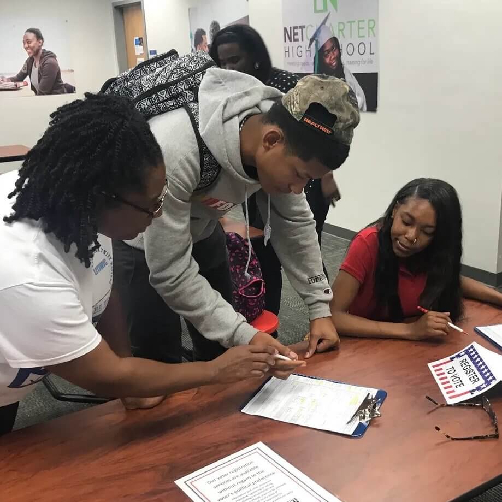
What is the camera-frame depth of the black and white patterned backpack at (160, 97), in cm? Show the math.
Opposite edges: (112, 77), (215, 181)
Actual size across the line of sight ≈ 33.5 cm
Size in the image = sqrt((215 - 112)^2 + (181 - 77)^2) = 146 px
Focal length ≈ 550 px
Depth = focal length * actual size / size in the image = 550 * 33.5 / 146 = 126.2 cm
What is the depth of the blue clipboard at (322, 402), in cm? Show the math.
Opposite edges: (258, 390), (380, 416)
Actual size across the line of sight ≈ 27.4 cm
Size in the image = sqrt((380 - 258)^2 + (416 - 390)^2) = 125 px
Depth = focal length * actual size / size in the image = 550 * 27.4 / 125 = 120.6 cm
